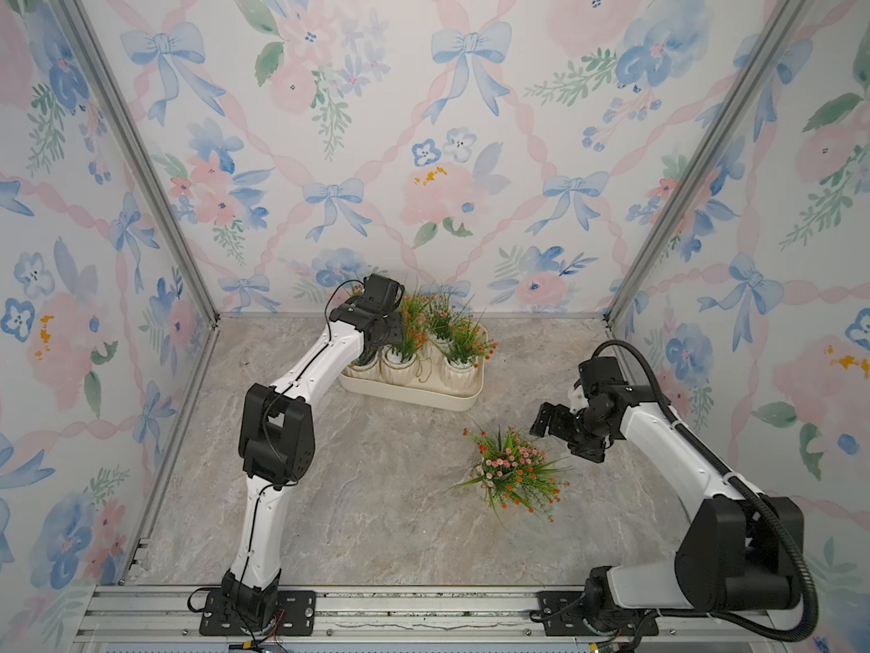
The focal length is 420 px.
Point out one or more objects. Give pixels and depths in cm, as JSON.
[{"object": "large pink flowered potted plant", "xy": [514, 471], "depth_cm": 76.3}, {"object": "front left potted gypsophila", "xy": [468, 339], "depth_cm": 98.3}, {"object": "centre small potted gypsophila", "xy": [440, 316], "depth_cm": 103.6}]
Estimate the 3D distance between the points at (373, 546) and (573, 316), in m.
0.86
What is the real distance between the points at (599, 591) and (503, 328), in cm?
71.3
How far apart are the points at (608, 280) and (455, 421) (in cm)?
61.9
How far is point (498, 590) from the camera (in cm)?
79.8
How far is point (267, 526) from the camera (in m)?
0.61
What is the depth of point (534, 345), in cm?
117.0
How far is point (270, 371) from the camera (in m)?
1.11
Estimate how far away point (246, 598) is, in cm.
64.9
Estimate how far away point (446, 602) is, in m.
0.78
